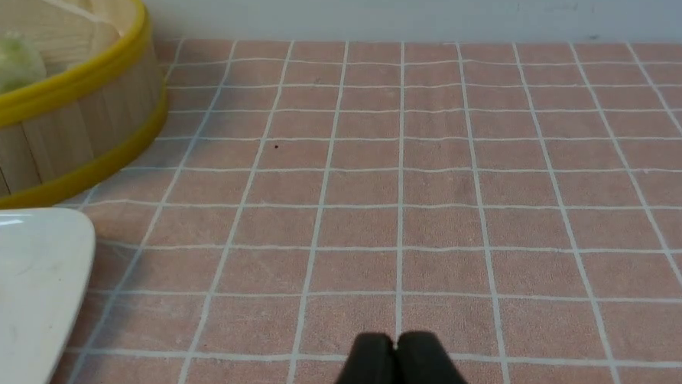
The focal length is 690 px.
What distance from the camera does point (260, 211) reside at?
0.414 metres

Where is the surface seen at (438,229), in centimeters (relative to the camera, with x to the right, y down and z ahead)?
(5.5, 2.1, 39.1)

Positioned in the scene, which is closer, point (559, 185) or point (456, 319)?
point (456, 319)

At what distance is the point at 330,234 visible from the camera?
39.2 centimetres

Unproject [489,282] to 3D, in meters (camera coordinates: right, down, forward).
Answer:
(0.076, 0.047, 0.352)

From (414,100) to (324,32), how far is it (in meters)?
0.136

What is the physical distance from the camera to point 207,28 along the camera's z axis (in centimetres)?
62.1

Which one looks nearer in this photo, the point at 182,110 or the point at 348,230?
the point at 348,230

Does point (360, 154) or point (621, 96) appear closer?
point (360, 154)

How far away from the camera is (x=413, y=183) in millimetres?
429

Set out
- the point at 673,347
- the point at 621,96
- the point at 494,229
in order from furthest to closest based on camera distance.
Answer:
the point at 621,96 > the point at 494,229 > the point at 673,347

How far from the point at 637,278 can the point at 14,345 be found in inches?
11.96

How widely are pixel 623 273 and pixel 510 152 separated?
0.126 metres

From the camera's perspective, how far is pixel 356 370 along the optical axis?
0.099 metres

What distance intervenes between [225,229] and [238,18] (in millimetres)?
274

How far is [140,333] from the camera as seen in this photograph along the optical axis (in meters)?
0.337

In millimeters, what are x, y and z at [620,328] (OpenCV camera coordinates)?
(132, 64, 321)

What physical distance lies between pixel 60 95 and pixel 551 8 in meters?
0.390

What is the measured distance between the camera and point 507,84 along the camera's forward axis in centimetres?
53.3

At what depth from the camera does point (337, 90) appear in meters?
0.538

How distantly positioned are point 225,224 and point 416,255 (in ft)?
0.372

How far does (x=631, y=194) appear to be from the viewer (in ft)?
1.338

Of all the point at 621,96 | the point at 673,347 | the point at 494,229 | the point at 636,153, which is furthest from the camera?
the point at 621,96
